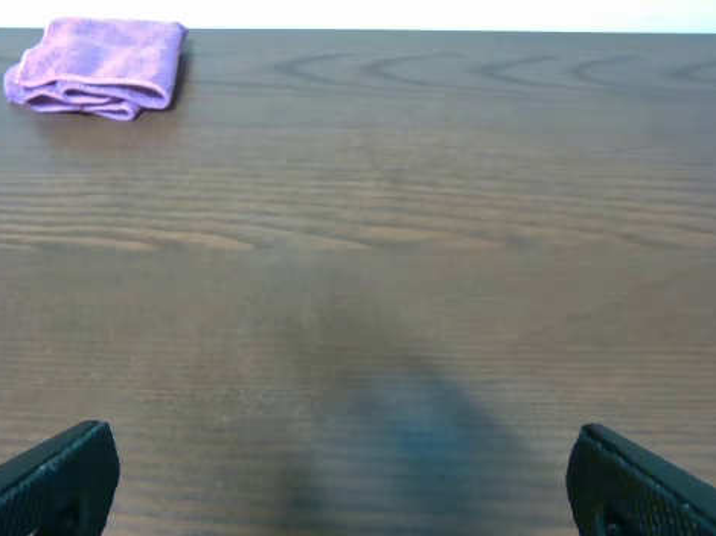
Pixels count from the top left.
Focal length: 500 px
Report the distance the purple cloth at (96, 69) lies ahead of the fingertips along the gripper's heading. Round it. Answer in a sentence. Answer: The approach depth from the fingertips to the purple cloth at (96, 69) is about 36 centimeters.
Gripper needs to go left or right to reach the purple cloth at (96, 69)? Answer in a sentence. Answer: To grasp the purple cloth at (96, 69), the jaws have to slide left.
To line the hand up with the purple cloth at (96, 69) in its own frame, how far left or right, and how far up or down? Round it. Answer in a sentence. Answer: The alignment correction needed for the purple cloth at (96, 69) in the gripper's frame is 20 centimeters left and 5 centimeters up.
